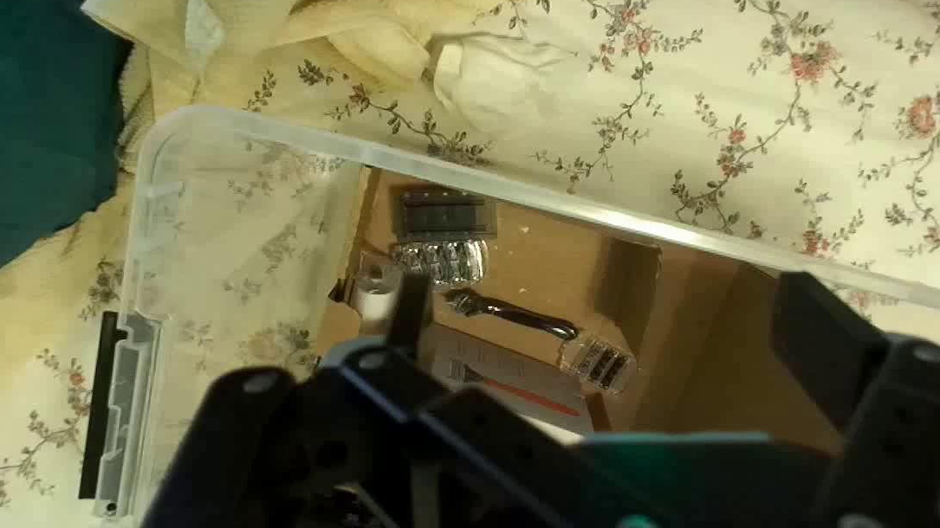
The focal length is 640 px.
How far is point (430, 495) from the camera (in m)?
0.097
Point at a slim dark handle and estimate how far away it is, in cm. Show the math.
Position in the image: (558, 327)
Edges: (481, 301), (577, 334)
Size in pixels = sqrt((577 - 481)^2 + (334 - 301)^2) = 102 px
Actual size: about 9.8 cm
Distance from the camera = focal length * actual size / size in pixels = 640 * 9.8 / 102 = 61.5 cm
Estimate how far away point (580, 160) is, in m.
0.581
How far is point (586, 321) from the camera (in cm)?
61.8
